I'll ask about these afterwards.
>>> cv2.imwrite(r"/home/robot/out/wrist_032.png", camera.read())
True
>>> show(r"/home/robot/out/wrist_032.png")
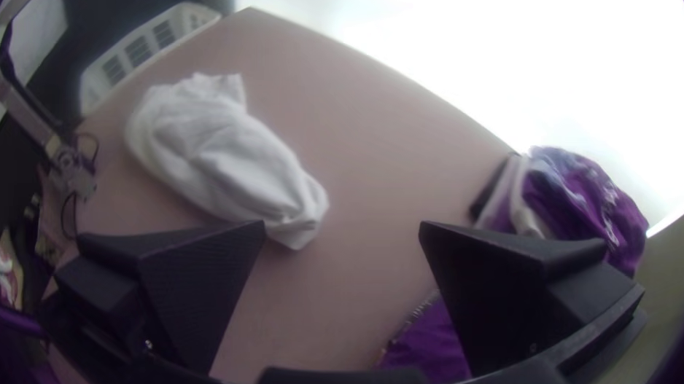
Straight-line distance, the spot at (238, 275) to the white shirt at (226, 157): 25.9 cm.
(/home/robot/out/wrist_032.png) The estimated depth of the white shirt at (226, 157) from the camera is 30.5 cm.
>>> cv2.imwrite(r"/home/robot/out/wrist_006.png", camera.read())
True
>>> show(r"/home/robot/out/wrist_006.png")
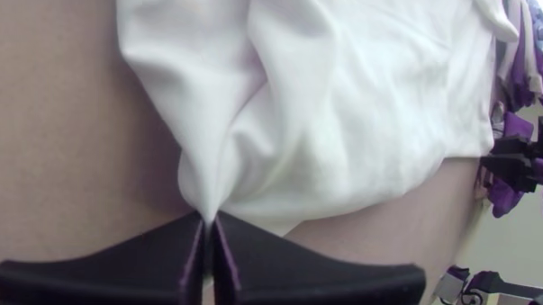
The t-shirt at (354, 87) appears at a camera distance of 17.5 cm.
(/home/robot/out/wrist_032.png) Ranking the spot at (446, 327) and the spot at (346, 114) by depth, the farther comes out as the spot at (346, 114).
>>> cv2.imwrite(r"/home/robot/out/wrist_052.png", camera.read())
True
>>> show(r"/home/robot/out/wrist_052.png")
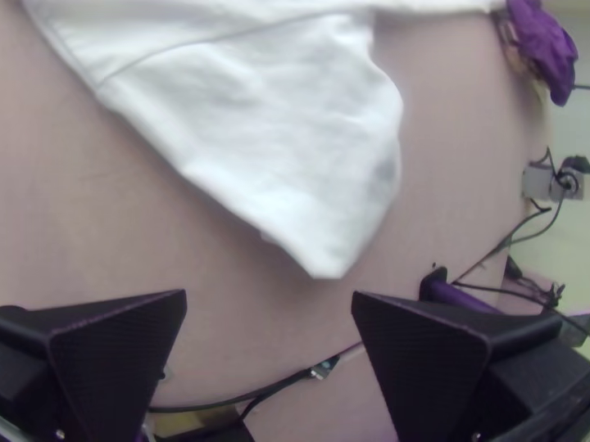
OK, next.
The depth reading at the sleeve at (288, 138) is 18.2 cm.
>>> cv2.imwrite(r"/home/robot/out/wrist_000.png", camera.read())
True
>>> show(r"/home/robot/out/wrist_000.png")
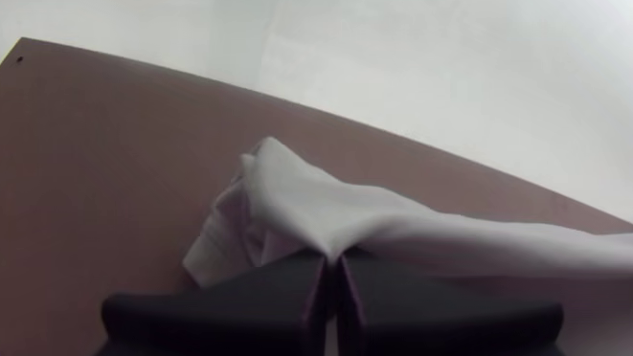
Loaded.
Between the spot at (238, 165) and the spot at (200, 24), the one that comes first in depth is the spot at (238, 165).
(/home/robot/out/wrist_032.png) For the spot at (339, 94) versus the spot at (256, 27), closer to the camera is the spot at (339, 94).
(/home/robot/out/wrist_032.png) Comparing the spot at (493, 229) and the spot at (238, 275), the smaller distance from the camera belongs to the spot at (238, 275).
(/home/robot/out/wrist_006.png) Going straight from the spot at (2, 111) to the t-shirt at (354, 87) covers 17.4 cm.
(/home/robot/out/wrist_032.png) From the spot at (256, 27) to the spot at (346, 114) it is 43.4 cm.
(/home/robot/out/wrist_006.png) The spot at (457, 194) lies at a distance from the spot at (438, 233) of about 6.7 cm.
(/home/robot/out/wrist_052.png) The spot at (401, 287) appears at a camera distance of 28.0 cm.
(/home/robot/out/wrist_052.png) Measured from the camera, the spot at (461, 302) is 25.5 cm away.
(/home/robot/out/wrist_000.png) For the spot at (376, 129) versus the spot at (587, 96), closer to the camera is the spot at (376, 129).
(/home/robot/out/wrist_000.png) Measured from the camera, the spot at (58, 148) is 17.6 cm away.
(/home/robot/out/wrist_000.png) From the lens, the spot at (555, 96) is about 34.0 cm away.
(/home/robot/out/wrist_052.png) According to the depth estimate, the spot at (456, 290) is 27.6 cm from the camera.
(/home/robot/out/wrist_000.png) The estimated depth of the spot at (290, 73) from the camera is 37.4 cm.
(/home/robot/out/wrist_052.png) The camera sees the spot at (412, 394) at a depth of 6.7 cm.
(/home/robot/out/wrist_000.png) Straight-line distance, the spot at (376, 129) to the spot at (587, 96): 33.0 cm.
